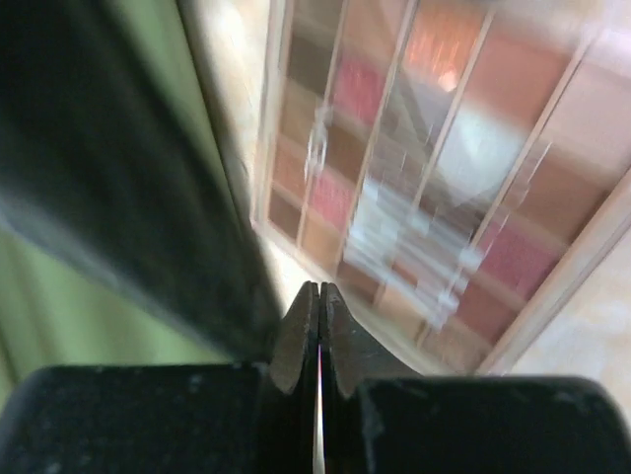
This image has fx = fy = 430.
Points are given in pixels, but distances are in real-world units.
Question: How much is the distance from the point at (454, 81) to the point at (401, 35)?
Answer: 2.2 cm

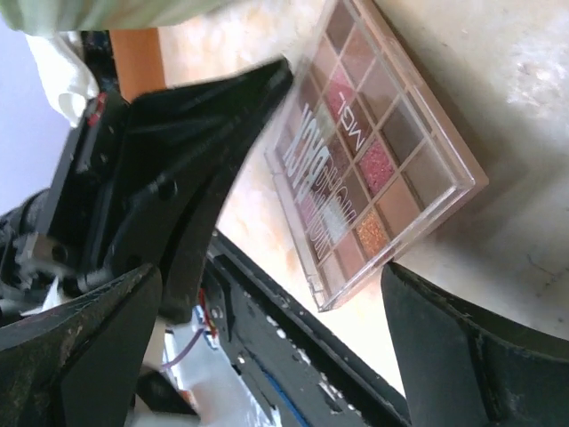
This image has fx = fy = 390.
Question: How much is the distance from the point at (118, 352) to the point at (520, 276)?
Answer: 12.4 cm

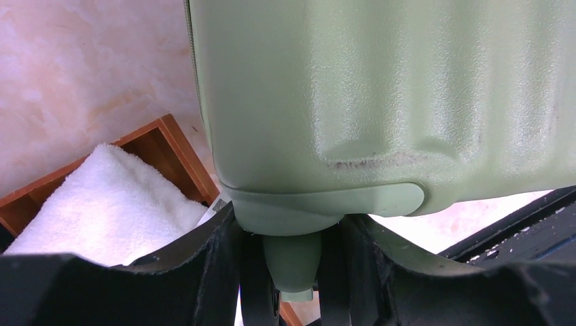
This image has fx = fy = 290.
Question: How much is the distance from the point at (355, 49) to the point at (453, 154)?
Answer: 5.7 cm

